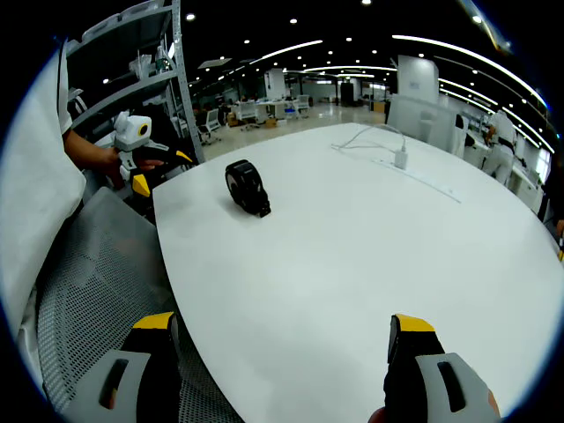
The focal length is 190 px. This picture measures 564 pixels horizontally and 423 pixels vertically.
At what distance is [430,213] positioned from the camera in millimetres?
287

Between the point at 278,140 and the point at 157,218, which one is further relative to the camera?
the point at 278,140

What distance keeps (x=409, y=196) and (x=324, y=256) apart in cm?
25.6

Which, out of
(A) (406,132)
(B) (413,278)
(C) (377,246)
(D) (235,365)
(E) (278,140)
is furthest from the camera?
(A) (406,132)

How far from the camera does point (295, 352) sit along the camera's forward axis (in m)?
0.152

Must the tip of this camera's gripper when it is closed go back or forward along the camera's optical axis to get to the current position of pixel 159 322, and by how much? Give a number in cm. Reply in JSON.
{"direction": "back", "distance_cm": 4.6}

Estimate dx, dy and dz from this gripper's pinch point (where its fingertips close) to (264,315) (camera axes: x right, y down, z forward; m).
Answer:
(-0.025, 0.038, 0.061)

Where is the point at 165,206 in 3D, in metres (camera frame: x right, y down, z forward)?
(-0.301, -0.044, 0.402)

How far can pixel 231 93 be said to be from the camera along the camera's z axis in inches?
178.33

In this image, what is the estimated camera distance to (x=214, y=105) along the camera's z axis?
4.394 metres

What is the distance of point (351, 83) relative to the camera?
4199 mm

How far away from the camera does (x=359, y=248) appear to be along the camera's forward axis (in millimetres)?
246

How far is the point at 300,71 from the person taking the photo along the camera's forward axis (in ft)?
14.161

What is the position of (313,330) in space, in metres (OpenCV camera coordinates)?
(0.030, 0.109, 0.169)

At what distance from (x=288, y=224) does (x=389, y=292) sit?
7.07 inches

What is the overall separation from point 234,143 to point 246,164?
3086 millimetres

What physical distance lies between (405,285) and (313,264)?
127mm

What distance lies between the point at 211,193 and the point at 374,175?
381mm

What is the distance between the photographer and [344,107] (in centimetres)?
466.8

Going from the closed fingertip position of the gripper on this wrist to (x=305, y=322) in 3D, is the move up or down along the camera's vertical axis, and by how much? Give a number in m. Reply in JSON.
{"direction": "down", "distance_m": 0.042}

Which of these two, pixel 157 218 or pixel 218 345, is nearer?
pixel 218 345

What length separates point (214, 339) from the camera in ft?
0.537

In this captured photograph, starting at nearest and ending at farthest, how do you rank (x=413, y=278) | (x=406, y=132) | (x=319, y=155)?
(x=413, y=278), (x=319, y=155), (x=406, y=132)

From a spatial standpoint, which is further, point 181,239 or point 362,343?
point 181,239

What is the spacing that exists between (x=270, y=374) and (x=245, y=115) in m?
4.797

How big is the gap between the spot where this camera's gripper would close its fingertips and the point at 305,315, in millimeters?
71

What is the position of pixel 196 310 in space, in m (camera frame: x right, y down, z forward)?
(-0.105, 0.105, 0.191)
